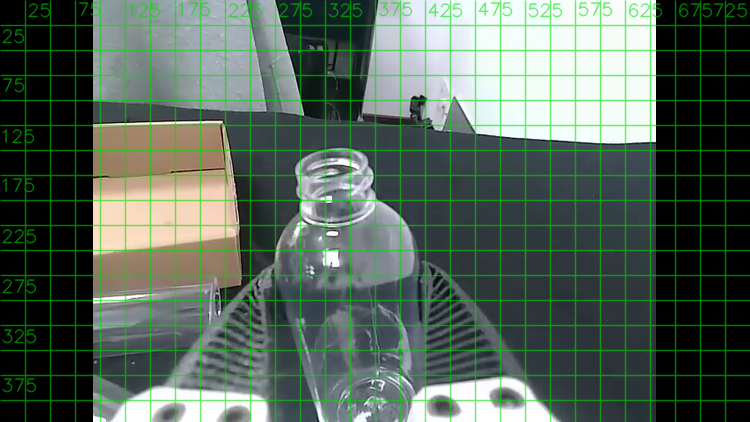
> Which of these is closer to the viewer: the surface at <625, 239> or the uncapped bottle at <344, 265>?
The uncapped bottle at <344, 265>.
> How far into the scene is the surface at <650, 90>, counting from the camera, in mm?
About 537 mm.
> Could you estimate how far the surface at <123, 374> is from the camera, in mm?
About 232 mm.
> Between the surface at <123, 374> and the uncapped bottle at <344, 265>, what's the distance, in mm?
About 200 mm.
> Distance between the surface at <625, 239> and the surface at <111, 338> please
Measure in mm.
About 408 mm.
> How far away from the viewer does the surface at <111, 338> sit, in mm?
About 244 mm.
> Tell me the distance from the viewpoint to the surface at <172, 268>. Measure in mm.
About 252 mm.
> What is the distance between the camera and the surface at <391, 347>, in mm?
About 119 mm.
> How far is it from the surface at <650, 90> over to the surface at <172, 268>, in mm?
About 611 mm.
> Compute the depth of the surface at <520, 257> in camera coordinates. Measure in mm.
About 332 mm.
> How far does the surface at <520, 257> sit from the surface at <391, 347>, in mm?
About 244 mm.
